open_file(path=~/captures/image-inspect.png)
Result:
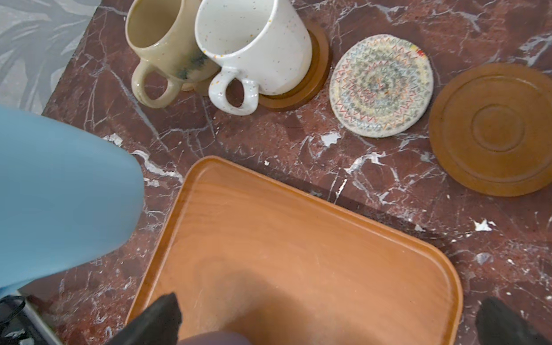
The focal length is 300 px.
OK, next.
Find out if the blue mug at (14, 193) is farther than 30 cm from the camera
nope
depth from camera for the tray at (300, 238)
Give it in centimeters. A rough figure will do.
30 cm
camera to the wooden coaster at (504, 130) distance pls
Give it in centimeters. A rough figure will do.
22 cm
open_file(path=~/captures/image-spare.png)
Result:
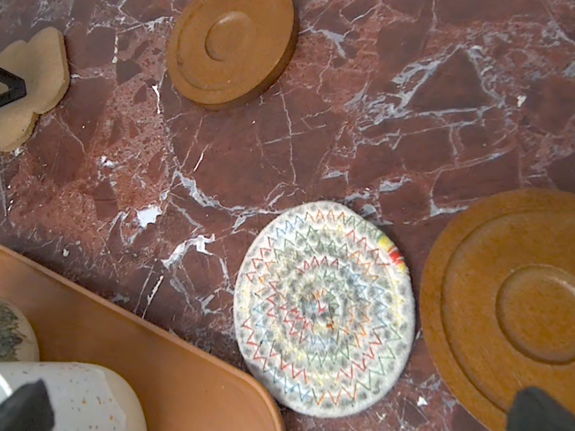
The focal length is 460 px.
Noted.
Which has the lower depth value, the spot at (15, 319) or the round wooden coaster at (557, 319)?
the round wooden coaster at (557, 319)
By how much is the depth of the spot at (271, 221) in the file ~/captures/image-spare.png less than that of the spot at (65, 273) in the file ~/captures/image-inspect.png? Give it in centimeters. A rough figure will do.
18 cm
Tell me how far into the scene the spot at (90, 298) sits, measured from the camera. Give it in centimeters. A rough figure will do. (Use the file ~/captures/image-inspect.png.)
44 cm
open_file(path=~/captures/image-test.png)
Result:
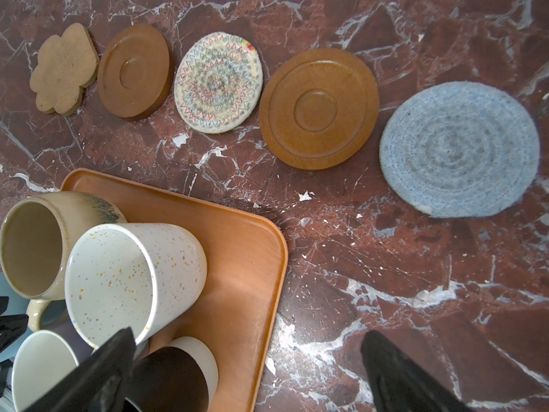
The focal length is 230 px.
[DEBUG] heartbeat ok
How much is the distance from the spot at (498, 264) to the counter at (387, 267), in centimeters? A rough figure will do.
8 cm
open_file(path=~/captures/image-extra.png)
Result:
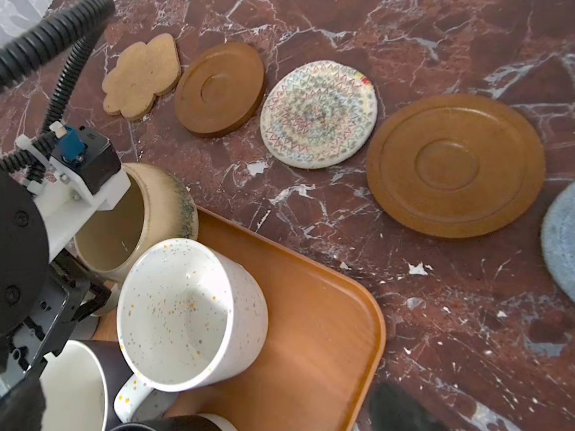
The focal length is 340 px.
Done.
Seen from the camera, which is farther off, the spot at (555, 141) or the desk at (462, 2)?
the desk at (462, 2)
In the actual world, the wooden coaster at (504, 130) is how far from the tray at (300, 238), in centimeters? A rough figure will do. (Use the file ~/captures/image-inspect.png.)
21 cm
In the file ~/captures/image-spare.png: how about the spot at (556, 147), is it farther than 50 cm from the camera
nope
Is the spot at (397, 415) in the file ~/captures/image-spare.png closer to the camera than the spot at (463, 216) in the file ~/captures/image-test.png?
nope
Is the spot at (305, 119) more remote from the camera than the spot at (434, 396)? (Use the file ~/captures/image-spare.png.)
yep
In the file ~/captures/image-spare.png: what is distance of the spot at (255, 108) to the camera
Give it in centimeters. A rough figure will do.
32 cm
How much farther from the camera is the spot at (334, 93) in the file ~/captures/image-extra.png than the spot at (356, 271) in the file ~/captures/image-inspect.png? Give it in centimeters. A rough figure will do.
6 cm
